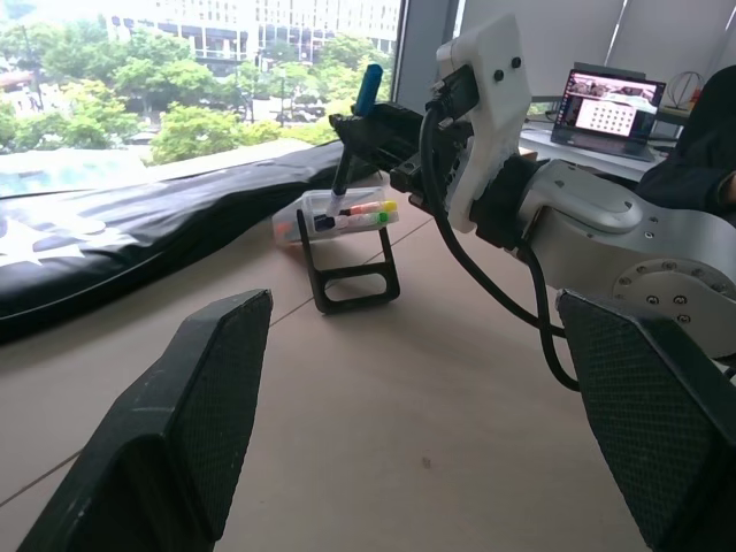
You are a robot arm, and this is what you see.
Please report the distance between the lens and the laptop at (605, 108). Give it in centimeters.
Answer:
105.2
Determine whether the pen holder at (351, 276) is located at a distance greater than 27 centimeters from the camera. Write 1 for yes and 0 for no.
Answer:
1
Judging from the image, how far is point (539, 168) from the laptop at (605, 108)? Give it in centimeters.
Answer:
98.3
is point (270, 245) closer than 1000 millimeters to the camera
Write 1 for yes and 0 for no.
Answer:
1
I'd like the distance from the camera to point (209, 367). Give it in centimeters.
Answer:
6.8
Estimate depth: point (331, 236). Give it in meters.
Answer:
0.389
